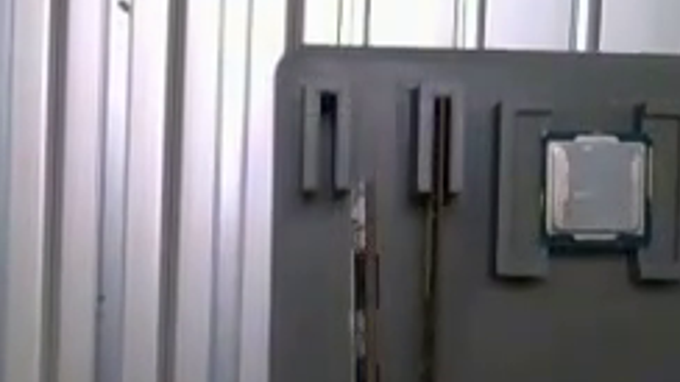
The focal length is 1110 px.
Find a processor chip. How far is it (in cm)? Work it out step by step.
Position in the image: (597, 171)
Endpoints: (596, 135), (596, 243)
Apparent span = 243 - 135 = 108 px
Real span ≈ 3.5 cm
Depth = focal length · real span / apparent span = 1110 · 3.5 / 108 = 36.0 cm
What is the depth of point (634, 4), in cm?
36.8
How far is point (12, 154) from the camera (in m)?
0.367
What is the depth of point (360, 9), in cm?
36.7
